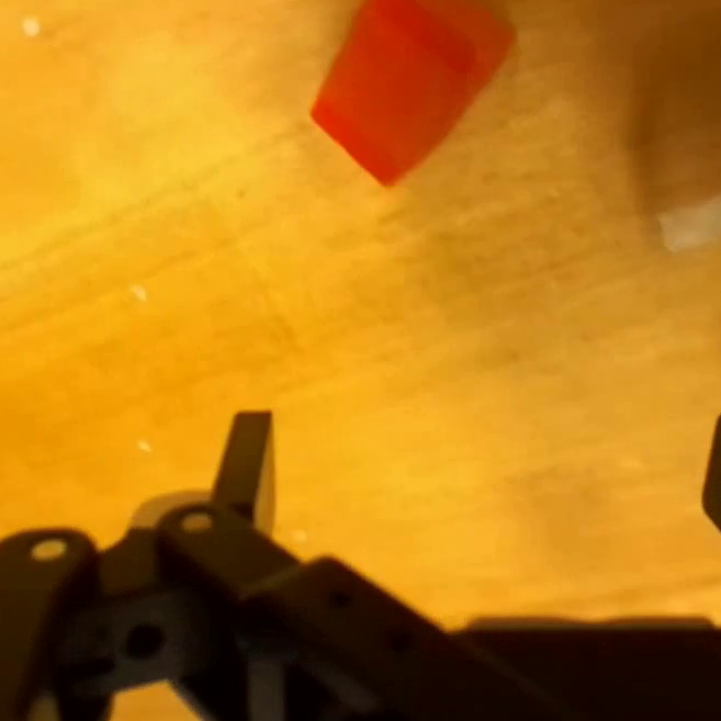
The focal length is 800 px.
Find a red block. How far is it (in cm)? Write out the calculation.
Pixel: (426, 47)
Endpoints: (350, 33), (461, 116)
Size in pixels = √((461 − 350)² + (116 − 33)²) = 139 px
Real size ≈ 3.3 cm
Depth = focal length × real size / size in pixels = 800 × 3.3 / 139 = 19.0 cm
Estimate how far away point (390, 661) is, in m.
0.081
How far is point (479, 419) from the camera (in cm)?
29.3
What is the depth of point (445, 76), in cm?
18.4
